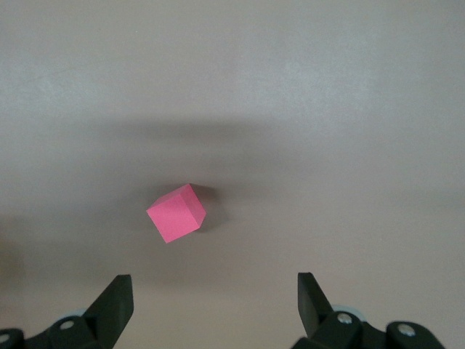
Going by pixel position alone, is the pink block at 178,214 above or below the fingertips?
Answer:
above
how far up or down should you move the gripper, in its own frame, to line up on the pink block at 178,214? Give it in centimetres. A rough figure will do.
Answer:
down: 3
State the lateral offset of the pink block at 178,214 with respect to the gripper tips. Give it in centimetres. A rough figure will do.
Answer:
left: 7
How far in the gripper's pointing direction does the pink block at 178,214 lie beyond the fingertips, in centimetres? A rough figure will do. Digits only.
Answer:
25
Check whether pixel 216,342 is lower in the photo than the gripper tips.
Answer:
yes
